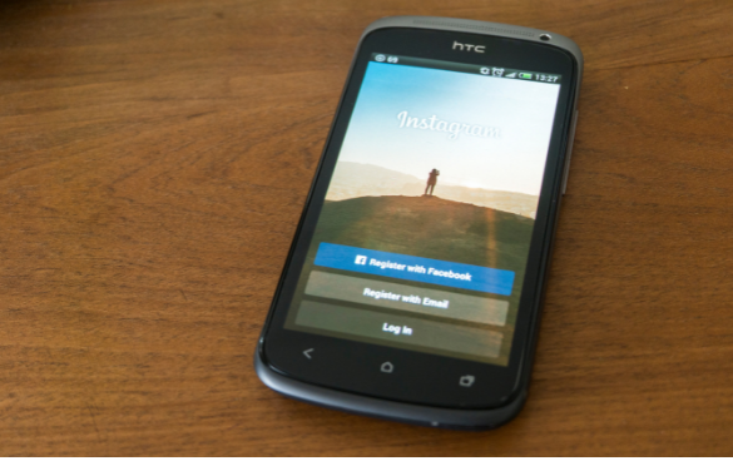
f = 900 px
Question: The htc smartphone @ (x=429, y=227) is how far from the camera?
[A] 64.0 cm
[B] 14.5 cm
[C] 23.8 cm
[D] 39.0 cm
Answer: C

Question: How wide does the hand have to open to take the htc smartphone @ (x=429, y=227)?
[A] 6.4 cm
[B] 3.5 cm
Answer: A

